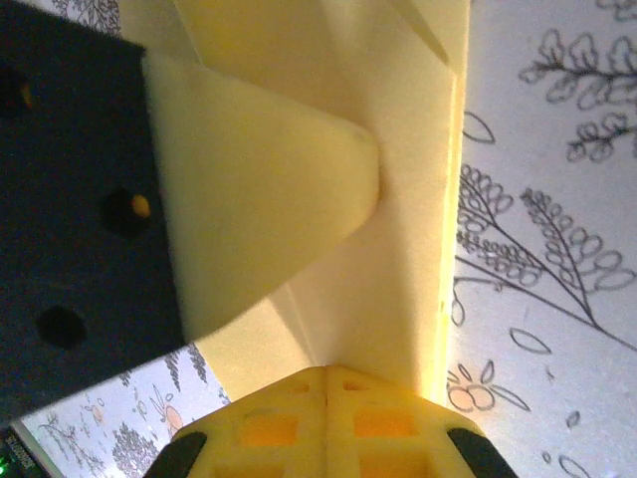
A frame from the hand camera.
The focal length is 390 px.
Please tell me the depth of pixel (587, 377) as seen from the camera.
6.2 centimetres from the camera.

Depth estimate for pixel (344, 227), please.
Roughly 6.6 centimetres from the viewpoint.

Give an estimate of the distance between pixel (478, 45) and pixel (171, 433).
16.7 centimetres

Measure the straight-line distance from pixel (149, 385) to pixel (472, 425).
Roughly 13.5 centimetres in a straight line.

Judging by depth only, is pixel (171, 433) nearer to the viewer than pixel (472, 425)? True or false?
false

